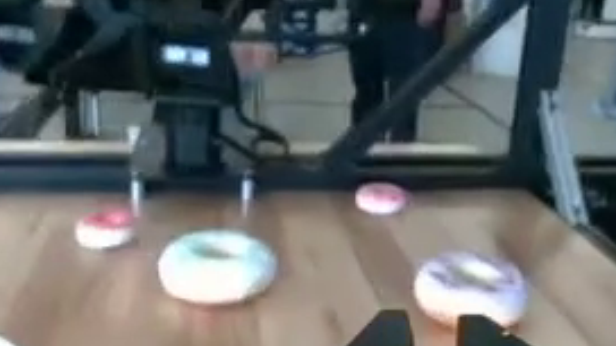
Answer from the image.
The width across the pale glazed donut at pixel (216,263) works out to 8 centimetres.
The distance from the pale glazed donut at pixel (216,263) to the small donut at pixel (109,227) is 14 centimetres.
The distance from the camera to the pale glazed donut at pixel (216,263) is 52 centimetres.
